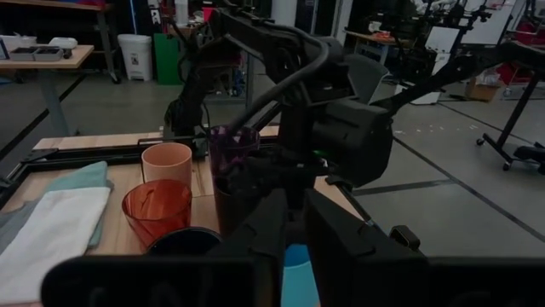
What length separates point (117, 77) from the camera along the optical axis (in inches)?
155.63

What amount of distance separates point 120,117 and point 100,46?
5.445 ft

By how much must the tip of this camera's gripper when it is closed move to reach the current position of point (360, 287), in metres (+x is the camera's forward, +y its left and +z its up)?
(-0.052, -0.008, -0.008)

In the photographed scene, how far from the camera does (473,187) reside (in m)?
2.357

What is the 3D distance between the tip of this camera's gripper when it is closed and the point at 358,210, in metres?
0.576

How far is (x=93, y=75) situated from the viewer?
13.524ft

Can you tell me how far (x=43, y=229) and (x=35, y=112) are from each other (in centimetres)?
321.5

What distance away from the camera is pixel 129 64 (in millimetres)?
3921

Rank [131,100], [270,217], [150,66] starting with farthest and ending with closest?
[150,66], [131,100], [270,217]

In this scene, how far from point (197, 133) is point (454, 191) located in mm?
2317

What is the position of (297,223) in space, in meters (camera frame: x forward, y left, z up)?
(0.296, -0.025, -0.073)

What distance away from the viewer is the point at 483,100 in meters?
4.565

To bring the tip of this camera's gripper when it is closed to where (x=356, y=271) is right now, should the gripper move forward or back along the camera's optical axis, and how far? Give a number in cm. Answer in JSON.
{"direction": "back", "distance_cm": 5.1}

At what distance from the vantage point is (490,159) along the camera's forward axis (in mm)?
2852

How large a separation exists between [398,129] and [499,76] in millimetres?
2413

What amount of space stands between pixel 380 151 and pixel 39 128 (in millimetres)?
3277

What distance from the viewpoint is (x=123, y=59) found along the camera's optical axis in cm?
395.6

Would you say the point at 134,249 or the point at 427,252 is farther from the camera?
the point at 427,252

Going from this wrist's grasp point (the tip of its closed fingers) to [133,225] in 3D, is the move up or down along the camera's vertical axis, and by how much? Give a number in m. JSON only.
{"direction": "down", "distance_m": 0.070}

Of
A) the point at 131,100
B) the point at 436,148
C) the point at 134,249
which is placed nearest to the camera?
the point at 134,249

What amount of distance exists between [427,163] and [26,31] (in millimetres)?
4879

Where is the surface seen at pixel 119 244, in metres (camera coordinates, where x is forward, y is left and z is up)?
(0.493, 0.278, -0.159)

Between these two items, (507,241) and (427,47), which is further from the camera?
(427,47)

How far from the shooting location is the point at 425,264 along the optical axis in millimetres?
37

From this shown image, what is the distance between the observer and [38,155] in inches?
26.87

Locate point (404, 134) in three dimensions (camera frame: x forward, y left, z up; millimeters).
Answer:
(3225, -1533, 254)
